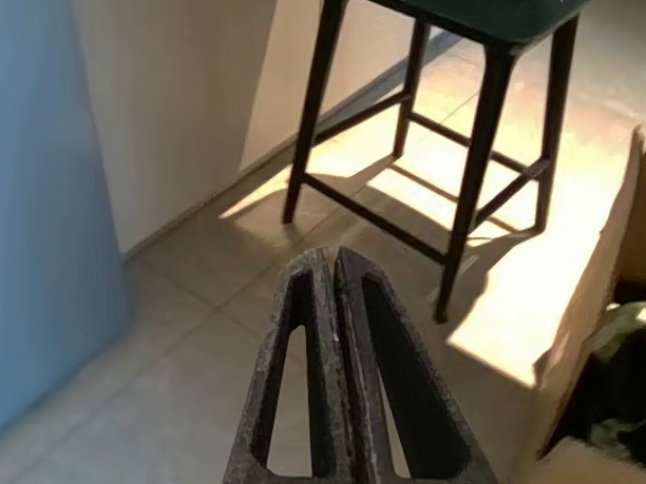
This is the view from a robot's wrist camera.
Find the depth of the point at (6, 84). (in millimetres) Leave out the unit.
777
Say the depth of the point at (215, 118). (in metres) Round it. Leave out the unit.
1.26
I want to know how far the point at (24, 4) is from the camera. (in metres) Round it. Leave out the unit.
0.76
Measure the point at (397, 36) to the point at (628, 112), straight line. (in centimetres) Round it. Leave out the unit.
66
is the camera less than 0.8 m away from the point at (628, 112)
no
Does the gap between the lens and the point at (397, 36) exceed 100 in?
no
